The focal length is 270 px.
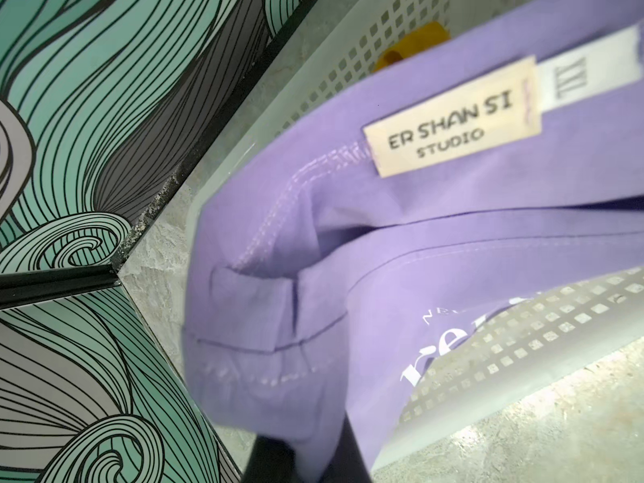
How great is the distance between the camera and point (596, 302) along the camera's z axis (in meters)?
0.18

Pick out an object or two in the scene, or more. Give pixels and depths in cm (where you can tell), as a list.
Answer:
- mustard yellow t-shirt (421, 37)
- lavender t-shirt (467, 234): 9.9 cm
- white perforated basket (340, 63): 22.2 cm

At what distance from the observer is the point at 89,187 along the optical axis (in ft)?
1.07

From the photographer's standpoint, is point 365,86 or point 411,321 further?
point 411,321

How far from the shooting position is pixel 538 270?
112 mm

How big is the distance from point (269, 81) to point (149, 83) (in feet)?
0.44

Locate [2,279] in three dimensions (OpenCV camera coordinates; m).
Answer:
(-0.415, 0.046, 0.323)

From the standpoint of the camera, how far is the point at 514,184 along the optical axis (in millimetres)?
78

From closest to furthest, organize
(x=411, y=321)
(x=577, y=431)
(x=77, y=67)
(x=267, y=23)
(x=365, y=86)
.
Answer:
(x=365, y=86) < (x=411, y=321) < (x=77, y=67) < (x=577, y=431) < (x=267, y=23)

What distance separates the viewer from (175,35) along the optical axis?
265 mm

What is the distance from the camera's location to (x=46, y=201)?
301mm

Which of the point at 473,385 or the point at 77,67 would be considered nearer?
the point at 473,385

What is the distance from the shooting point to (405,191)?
0.260ft

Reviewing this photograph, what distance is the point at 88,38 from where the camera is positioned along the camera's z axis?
0.720 ft

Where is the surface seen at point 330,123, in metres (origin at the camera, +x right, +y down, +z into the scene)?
(0.002, -0.027, 0.068)

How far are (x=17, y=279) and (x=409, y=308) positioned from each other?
0.50 metres

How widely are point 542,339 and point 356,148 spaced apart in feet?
0.65
